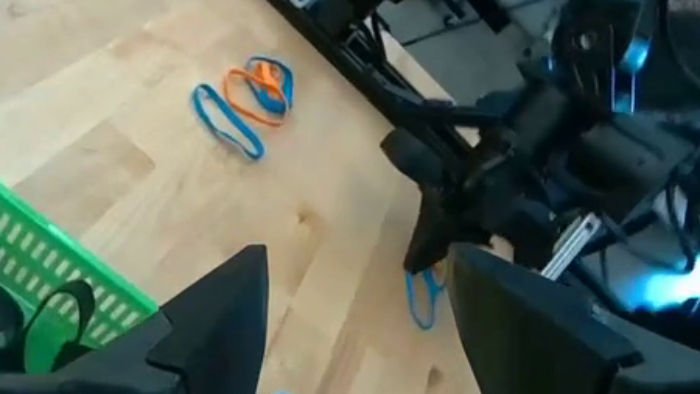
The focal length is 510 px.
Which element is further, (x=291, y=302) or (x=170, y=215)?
(x=291, y=302)

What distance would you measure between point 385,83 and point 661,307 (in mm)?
490

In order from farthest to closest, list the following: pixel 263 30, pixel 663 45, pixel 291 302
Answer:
pixel 263 30 > pixel 663 45 > pixel 291 302

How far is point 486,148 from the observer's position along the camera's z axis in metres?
0.439

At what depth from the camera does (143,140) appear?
14.02 inches

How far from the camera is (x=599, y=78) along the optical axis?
394mm

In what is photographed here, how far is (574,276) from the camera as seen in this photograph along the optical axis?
0.693 meters

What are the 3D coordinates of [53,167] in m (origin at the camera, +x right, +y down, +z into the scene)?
(-0.186, -0.018, 0.301)

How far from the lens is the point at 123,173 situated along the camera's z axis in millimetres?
332

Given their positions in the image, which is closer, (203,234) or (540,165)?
(203,234)

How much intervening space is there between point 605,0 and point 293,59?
0.962 ft

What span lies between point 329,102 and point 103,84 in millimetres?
244

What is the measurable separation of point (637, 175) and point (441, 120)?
233mm

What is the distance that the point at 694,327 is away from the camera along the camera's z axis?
67.6 centimetres

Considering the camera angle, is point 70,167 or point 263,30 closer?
point 70,167

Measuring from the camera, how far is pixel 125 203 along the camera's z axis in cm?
32.3

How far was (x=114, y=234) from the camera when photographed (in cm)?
30.7

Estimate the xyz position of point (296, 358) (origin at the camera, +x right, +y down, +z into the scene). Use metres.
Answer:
(-0.038, 0.114, 0.355)

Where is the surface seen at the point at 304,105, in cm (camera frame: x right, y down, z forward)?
(-4.8, -9.3, 50.9)

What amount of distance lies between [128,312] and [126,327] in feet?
0.039

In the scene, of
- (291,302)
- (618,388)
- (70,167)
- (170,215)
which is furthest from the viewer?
(291,302)

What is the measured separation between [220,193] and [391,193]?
210 mm

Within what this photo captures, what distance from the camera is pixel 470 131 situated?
2.322 feet
